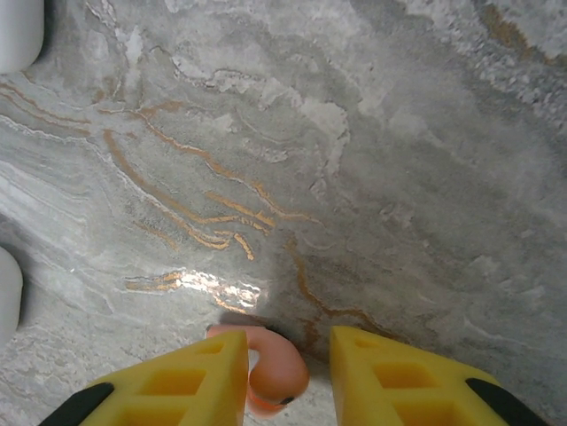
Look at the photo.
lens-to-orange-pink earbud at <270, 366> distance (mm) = 89
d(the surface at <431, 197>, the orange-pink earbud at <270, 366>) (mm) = 58
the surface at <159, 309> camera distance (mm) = 112
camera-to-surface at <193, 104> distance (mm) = 96
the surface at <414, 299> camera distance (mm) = 85
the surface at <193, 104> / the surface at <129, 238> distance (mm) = 48
